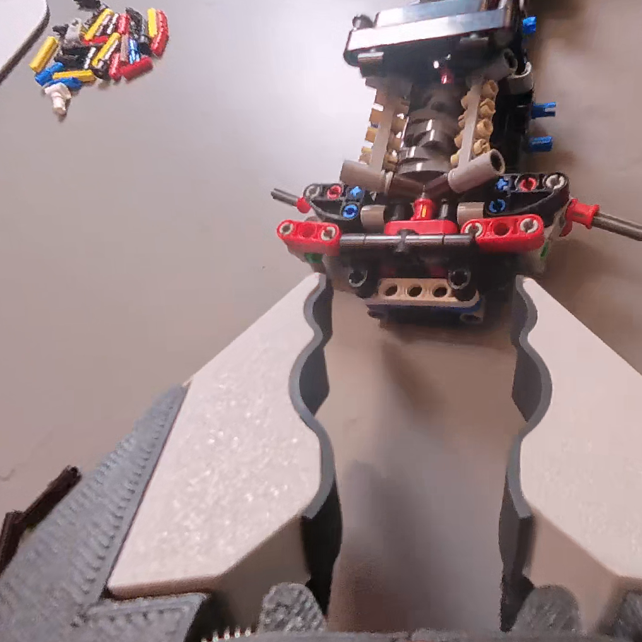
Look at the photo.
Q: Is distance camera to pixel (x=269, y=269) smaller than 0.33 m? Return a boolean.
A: True
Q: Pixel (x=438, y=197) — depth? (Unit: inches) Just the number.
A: 5.9
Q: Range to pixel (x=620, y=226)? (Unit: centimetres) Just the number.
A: 13.5
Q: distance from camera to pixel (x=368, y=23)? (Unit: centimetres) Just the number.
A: 16.4
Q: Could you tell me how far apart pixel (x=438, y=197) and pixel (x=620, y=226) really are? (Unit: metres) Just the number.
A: 0.055
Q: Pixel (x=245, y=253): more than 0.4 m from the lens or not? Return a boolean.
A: False
